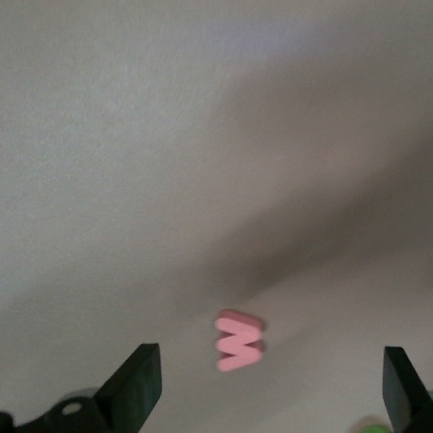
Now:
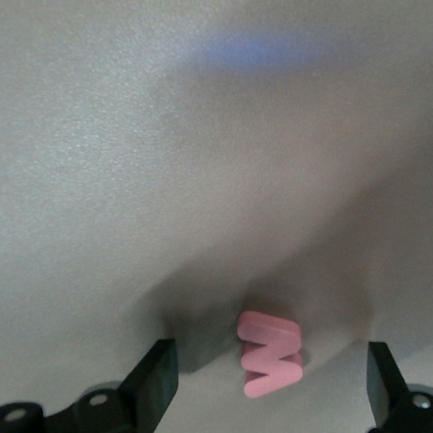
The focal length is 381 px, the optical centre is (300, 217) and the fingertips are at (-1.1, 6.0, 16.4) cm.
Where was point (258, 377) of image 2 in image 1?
[228, 357]
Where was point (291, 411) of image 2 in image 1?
[252, 383]
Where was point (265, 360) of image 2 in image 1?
[235, 344]
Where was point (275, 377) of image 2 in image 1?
[242, 357]
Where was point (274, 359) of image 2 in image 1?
[242, 344]
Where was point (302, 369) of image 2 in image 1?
[261, 353]
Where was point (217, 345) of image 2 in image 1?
[200, 332]
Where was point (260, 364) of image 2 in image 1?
[230, 347]
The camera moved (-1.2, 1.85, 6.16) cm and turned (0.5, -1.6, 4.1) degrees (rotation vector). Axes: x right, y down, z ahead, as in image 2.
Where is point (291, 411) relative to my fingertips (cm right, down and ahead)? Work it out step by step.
Same point in image 1: (252, 383)
Lens distortion: small
With the camera's turn undone = (252, 383) rotated by (-0.5, 1.6, -4.1) degrees = (275, 389)
Disparity in y = 389 − 411 = -22 px
Pixels from centre = 389 − 217 = 172 px
Depth = (focal length × move down − pixels from centre × move ahead) ÷ disparity = (381 × 1.85 − 172 × 6.16) ÷ (-22) = (704.85 − 1059.52) ÷ (-22) = -354.67 ÷ (-22) = 16.1 cm
Right of the camera = (x − centre x) × depth ÷ focal length = (291 − 300) × 16.1 ÷ 381 = -0.4 cm
Down from the camera = (y − centre y) × depth ÷ focal length = (411 − 217) × 16.1 ÷ 381 = 8.2 cm
Offset = (right, down, depth) − fingertips = (-0.4, 8.2, 16.1) − (-1.1, 6.0, 16.4) = (0.7, 2.2, -0.3) cm
Between the fingers? no
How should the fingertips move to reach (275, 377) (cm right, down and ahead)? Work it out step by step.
Same point in image 1: (242, 357)
Lens distortion: small
With the camera's turn undone = (242, 357) rotated by (-0.5, 1.6, -4.1) degrees = (263, 364)
Disparity in y = 364 − 377 = -13 px
Pixels from centre = 364 − 217 = 147 px
Depth = (focal length × move down − pixels from centre × move ahead) ÷ disparity = (381 × 1.85 − 147 × 6.16) ÷ (-13) = (704.85 − 905.52) ÷ (-13) = -200.67 ÷ (-13) = 15.4 cm
Right of the camera = (x − centre x) × depth ÷ focal length = (275 − 300) × 15.4 ÷ 381 = -1.0 cm
Down from the camera = (y − centre y) × depth ÷ focal length = (377 − 217) × 15.4 ÷ 381 = 6.5 cm
Offset = (right, down, depth) − fingertips = (-1.0, 6.5, 15.4) − (-1.1, 6.0, 16.4) = (0.1, 0.5, -1.0) cm
Between the fingers? yes
